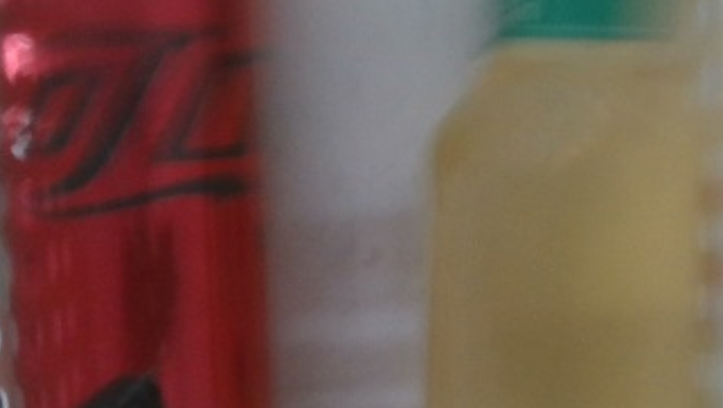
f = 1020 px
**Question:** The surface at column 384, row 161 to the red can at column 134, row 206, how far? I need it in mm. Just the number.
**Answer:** 60

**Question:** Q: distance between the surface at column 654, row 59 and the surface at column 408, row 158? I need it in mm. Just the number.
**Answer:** 65

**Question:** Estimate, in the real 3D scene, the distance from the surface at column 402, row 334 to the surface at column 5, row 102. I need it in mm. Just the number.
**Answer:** 105

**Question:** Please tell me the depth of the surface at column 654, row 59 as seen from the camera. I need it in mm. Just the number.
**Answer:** 207

